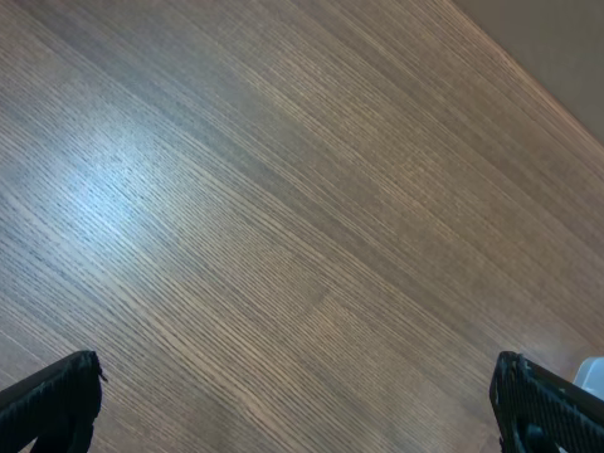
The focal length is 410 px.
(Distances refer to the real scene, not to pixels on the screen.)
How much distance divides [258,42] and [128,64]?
98 mm

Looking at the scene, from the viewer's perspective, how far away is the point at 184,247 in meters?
0.274

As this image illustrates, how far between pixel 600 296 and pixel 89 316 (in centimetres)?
39.6

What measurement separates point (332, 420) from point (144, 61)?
28.5 centimetres

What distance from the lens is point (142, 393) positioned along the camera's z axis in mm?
250

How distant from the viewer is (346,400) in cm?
27.8

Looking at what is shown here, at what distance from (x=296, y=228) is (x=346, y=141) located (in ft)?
0.265

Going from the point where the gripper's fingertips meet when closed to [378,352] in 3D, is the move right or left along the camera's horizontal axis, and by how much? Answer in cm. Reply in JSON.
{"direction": "right", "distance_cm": 5.5}

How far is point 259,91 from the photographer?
1.014 feet

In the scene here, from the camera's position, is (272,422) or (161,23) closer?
(272,422)

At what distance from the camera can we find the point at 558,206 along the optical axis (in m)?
0.352

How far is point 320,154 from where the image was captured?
0.310 metres

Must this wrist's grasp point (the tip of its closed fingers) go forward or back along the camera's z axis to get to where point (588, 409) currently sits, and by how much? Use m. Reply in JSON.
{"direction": "back", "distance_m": 0.029}

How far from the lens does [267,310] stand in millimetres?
278

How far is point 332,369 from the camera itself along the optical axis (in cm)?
28.0

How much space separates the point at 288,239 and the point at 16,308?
0.174 metres

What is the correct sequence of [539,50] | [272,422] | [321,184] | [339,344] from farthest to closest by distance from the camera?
[539,50]
[321,184]
[339,344]
[272,422]

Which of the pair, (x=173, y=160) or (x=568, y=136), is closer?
(x=173, y=160)

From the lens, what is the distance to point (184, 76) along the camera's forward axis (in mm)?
298

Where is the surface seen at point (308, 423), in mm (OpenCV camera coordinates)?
(5, 131, 270)

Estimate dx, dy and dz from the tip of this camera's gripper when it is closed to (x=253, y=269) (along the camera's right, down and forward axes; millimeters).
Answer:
(-32, -4, 186)

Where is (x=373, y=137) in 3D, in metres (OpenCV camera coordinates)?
(0.056, -0.070, 0.324)

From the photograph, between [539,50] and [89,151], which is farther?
[539,50]

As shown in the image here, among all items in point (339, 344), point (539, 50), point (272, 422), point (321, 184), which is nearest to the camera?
point (272, 422)

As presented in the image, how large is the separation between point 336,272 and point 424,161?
118 mm

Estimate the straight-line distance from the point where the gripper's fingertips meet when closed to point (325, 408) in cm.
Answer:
20.0

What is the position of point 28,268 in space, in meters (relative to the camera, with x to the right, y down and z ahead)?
(-0.169, 0.026, 0.249)
